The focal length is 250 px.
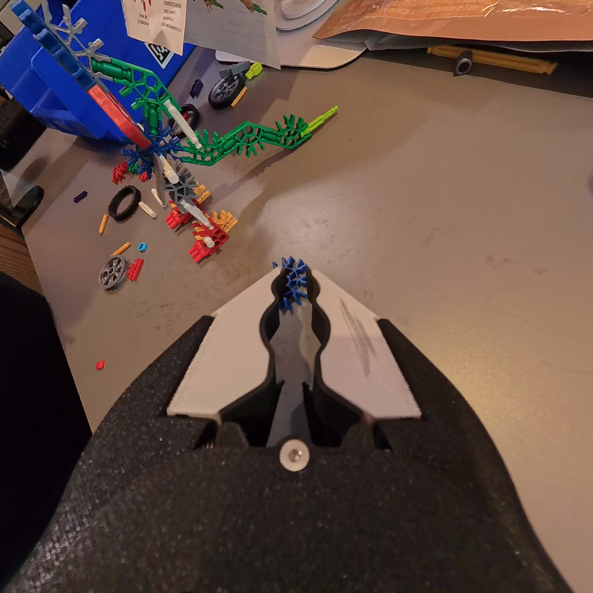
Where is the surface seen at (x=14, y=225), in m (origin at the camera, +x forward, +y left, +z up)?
(0.422, 0.479, 0.120)

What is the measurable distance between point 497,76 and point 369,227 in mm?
131

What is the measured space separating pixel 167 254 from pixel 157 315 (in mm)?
61

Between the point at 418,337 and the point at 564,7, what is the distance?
0.20 meters

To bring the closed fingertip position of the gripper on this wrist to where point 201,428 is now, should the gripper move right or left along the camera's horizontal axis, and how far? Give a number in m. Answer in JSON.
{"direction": "left", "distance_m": 0.023}

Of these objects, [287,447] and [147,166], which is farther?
[147,166]

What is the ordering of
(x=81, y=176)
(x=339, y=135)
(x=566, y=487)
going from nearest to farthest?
1. (x=566, y=487)
2. (x=339, y=135)
3. (x=81, y=176)

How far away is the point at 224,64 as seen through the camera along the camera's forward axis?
0.32 meters

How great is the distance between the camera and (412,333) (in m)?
0.14

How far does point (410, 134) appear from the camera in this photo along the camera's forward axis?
0.582 ft

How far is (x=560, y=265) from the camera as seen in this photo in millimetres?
121

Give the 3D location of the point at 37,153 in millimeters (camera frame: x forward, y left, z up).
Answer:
(481, 502, 276)

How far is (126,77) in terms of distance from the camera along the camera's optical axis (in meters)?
0.14

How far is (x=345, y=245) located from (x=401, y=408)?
0.404 ft

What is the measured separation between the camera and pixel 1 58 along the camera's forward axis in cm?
37.0

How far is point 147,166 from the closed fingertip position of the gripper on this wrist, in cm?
12.6

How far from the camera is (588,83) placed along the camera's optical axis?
0.14 m

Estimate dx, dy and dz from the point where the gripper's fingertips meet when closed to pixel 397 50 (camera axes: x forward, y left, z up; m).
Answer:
(0.056, -0.084, 0.191)

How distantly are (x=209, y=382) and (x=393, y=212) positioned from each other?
0.496ft

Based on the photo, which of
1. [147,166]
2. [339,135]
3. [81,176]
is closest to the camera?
[147,166]

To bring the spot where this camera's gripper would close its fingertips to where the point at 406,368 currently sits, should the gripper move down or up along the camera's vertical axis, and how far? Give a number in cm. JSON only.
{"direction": "down", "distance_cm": 3.7}

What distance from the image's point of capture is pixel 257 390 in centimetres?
6.9

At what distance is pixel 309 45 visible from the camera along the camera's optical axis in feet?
0.82

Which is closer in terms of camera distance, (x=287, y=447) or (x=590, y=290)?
(x=287, y=447)

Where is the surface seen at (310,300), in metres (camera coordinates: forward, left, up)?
(0.132, -0.008, -0.002)

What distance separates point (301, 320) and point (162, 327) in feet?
0.41

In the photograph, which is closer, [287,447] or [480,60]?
[287,447]
